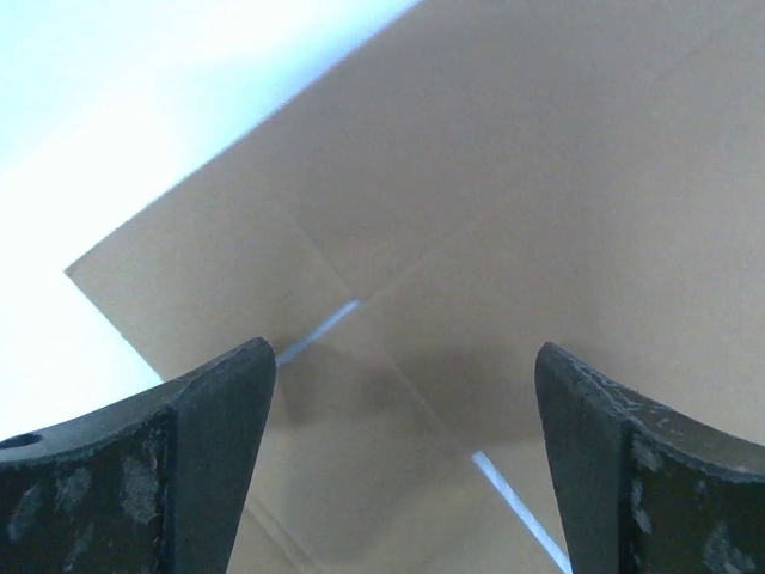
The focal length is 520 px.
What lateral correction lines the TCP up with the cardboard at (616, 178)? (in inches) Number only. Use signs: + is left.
-2.5
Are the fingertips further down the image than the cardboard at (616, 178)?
yes
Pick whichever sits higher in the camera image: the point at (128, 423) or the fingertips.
the fingertips
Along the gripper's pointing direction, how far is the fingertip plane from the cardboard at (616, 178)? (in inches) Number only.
1.8
